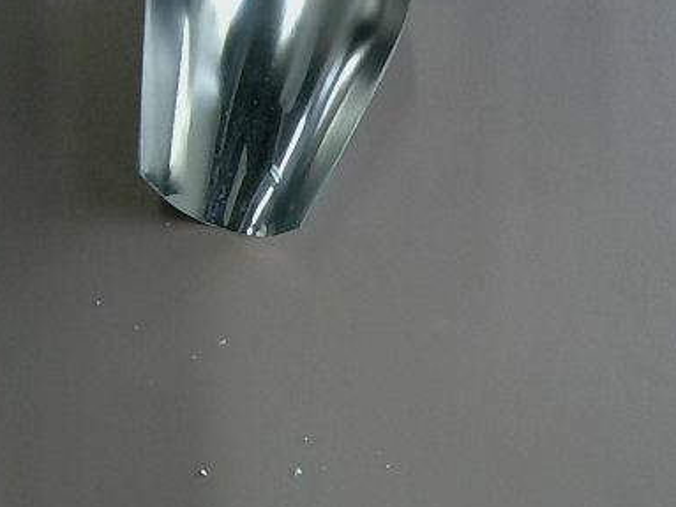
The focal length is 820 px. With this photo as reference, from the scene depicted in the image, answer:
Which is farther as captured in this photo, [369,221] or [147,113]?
[369,221]

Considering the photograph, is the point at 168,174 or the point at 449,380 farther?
the point at 449,380

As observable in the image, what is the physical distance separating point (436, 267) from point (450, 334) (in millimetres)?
29

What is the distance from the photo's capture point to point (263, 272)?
0.347m

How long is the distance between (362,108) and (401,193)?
4.6cm

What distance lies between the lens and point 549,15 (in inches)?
13.41

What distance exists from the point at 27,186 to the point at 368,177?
14.1 cm

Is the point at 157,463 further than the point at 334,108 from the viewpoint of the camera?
Yes

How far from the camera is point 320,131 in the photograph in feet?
1.052

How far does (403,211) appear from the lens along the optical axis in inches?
13.56

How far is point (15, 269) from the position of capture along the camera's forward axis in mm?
350

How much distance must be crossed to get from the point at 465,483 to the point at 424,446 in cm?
2.4

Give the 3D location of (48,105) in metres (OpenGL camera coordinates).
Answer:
(-0.119, 0.061, -0.348)

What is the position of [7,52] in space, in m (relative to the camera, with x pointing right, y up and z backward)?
(-0.135, 0.083, -0.348)

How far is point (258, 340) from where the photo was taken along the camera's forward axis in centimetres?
34.8

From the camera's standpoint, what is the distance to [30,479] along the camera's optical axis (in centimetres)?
35.2

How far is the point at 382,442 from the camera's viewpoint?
0.347 metres

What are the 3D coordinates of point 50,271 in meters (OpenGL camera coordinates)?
(-0.119, -0.007, -0.349)

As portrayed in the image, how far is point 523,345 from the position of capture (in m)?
0.344

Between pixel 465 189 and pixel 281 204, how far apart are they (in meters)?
0.078

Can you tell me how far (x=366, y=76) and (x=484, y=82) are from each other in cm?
5.9
